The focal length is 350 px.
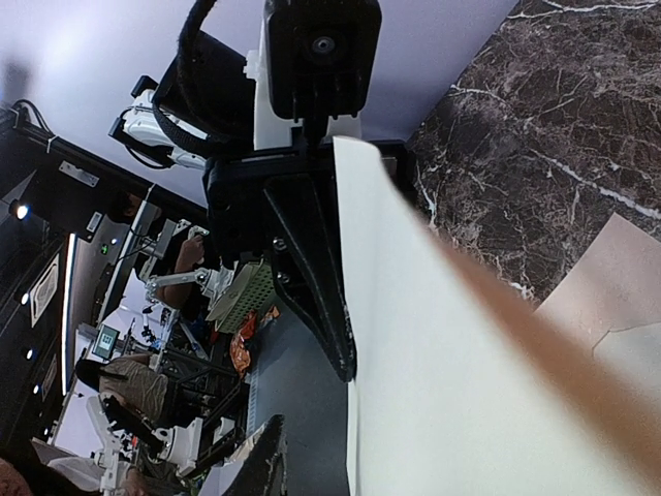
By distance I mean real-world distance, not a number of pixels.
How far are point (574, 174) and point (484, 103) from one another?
0.687 ft

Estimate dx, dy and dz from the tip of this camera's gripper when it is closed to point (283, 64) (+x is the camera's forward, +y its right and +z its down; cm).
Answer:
(1.8, -1.3, -11.6)

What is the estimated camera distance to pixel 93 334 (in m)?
2.968

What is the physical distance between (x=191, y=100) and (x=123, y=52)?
0.497 metres

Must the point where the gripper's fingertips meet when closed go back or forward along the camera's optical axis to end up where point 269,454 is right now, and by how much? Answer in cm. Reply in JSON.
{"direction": "back", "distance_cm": 2.2}

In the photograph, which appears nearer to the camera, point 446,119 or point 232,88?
point 232,88

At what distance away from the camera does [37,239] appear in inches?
159.03

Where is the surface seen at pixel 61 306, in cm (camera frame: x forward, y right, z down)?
(453.5, -411.9, 91.3)

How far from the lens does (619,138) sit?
0.726 ft

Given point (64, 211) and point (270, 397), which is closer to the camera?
point (270, 397)

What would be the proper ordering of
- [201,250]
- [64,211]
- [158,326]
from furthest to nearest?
[158,326]
[201,250]
[64,211]

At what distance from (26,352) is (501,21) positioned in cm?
578.7

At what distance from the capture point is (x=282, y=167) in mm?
155

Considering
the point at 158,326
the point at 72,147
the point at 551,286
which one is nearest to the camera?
the point at 551,286

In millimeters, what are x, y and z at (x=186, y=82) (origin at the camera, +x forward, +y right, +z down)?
(173, -75, -93)

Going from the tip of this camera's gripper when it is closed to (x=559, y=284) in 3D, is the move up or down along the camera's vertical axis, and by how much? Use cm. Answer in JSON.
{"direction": "up", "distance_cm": 2.3}

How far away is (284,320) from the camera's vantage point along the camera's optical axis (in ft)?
2.323

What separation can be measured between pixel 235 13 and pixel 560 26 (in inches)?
19.07

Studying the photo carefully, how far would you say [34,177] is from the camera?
2.168ft

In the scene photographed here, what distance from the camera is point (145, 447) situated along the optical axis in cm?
76.1

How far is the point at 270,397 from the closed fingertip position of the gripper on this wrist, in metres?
0.576

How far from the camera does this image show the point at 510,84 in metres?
0.382

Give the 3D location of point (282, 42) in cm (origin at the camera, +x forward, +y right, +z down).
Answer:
(10.3, -1.3, -6.8)

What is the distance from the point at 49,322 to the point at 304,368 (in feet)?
18.545

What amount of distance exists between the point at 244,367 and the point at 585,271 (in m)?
0.693

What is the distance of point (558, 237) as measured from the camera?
25.6 centimetres

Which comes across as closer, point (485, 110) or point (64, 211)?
point (485, 110)
